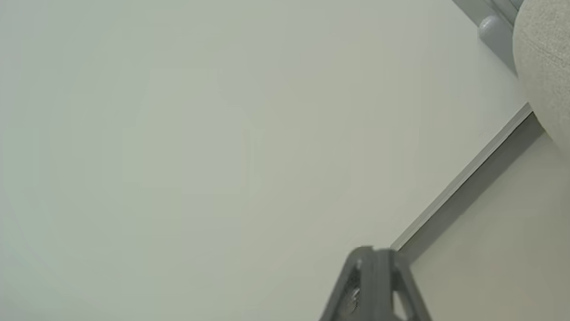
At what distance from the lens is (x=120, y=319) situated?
3.026ft

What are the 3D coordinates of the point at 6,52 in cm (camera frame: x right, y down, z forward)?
(-38.9, -14.9, 72.5)

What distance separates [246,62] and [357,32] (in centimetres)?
17.2

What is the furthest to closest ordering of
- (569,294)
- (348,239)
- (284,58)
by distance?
1. (348,239)
2. (284,58)
3. (569,294)

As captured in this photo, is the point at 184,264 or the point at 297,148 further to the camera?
the point at 184,264

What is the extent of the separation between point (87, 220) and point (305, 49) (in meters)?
0.473

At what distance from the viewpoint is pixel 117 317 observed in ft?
3.019

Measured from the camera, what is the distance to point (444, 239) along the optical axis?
0.840 meters

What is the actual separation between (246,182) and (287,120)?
0.435 ft

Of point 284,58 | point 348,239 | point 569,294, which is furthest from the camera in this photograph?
point 348,239

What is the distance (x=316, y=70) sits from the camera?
724 millimetres

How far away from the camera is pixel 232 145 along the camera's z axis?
774 mm

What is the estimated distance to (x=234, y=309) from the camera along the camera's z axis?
2.988 feet

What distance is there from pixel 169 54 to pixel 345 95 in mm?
267

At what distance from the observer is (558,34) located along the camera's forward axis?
334 mm

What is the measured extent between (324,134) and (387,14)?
20.8cm

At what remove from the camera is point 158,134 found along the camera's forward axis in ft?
2.532

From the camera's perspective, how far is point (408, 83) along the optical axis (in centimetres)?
72.5

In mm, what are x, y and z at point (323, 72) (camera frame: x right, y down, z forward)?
(63, -133, 725)

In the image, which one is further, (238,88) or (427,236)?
(427,236)

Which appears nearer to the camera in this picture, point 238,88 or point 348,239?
point 238,88

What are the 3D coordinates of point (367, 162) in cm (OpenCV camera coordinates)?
(14.4, 0.4, 78.1)

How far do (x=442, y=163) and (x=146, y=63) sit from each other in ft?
1.636
